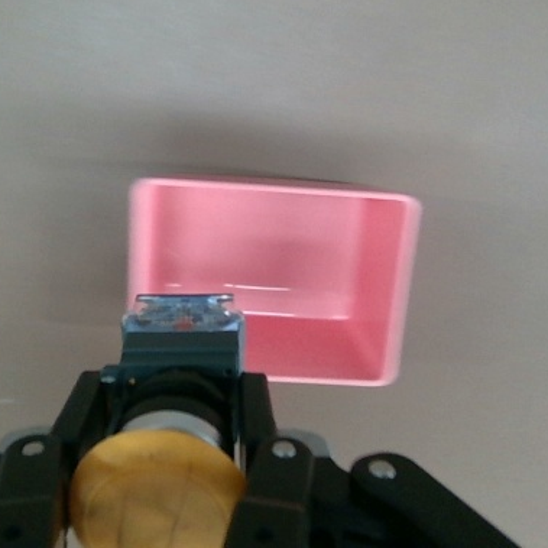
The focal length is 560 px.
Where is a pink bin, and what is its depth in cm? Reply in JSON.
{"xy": [314, 258], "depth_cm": 36.3}
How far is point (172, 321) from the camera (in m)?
0.168
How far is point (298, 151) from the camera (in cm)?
34.9
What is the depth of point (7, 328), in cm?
37.3
